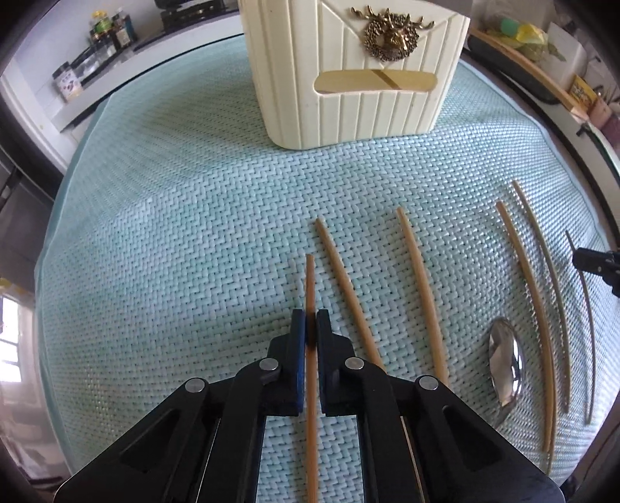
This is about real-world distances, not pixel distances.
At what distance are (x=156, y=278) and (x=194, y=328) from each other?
0.05 m

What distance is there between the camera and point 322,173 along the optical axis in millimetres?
170

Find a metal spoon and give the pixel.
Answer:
(503,360)

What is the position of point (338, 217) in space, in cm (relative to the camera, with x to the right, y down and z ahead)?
(2.0, -2.6, 15.5)

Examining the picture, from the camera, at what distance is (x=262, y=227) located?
15.4 centimetres

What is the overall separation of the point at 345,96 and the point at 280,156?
7.0 centimetres

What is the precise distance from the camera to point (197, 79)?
0.836 ft

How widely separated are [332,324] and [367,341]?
22 mm

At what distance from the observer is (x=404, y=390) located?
0.07 m

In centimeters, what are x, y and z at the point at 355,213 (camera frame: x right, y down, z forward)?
(3.2, -2.9, 15.6)

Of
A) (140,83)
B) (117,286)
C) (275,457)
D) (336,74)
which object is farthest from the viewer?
(140,83)

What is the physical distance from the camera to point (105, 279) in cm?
14.4

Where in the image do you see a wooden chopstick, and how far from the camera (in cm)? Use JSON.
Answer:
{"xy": [310, 279], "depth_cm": 13.9}

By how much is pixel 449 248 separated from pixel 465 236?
2.0cm

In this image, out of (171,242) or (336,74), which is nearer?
(336,74)

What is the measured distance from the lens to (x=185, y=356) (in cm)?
12.4

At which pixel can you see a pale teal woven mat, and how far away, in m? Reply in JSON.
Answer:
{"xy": [174, 231], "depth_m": 0.156}

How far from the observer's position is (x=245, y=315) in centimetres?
13.4

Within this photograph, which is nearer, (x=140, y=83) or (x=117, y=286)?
(x=117, y=286)

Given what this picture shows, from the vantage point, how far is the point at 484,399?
101 mm
